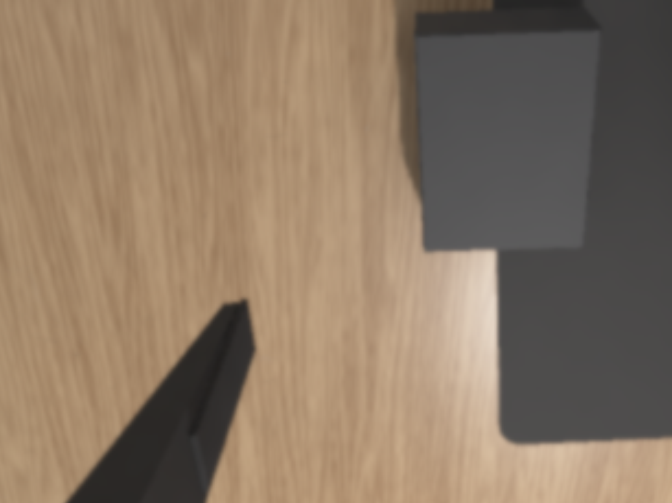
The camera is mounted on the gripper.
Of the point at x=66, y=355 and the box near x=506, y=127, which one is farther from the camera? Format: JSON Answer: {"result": "point at x=66, y=355"}
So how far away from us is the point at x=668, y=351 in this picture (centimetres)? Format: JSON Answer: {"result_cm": 28}
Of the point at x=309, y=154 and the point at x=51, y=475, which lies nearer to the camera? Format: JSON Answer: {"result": "point at x=309, y=154"}
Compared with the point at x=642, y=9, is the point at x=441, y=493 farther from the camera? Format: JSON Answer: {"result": true}
